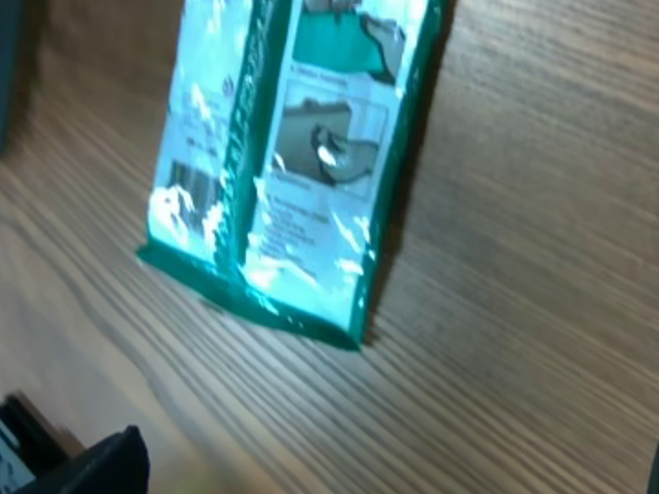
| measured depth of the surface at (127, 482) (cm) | 9.3 |
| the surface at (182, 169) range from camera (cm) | 30.3 |
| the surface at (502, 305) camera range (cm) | 22.6 |
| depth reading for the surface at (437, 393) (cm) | 24.9 |
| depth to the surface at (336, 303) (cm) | 26.4 |
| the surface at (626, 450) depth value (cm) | 20.3 |
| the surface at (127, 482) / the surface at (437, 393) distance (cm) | 17.5 |
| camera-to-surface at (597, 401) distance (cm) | 20.8 |
